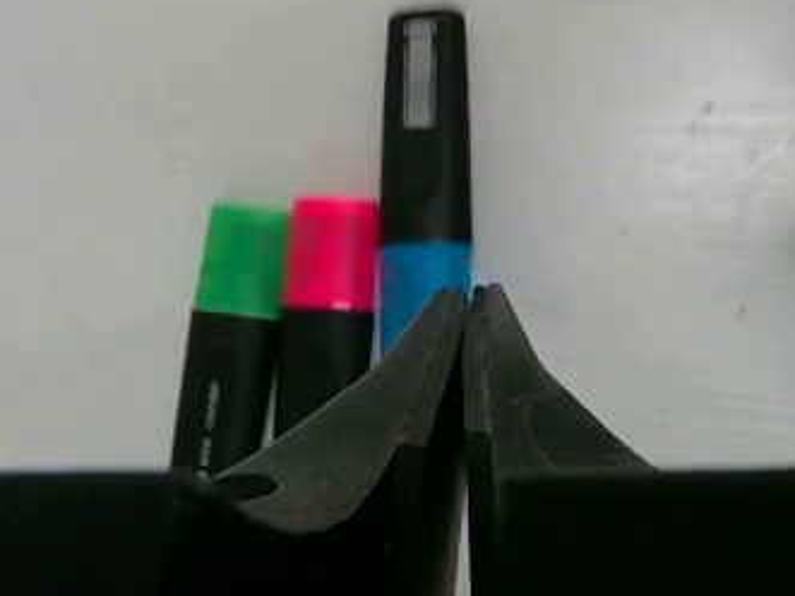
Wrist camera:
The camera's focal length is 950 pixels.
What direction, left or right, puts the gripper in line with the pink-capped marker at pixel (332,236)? Left
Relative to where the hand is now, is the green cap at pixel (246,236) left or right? Left
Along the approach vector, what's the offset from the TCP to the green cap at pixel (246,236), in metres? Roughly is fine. ~0.09 m
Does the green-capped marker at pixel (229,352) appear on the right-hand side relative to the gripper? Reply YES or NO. NO
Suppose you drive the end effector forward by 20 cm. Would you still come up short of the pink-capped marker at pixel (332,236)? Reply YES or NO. NO
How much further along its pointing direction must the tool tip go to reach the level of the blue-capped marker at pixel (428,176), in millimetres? ~96 mm
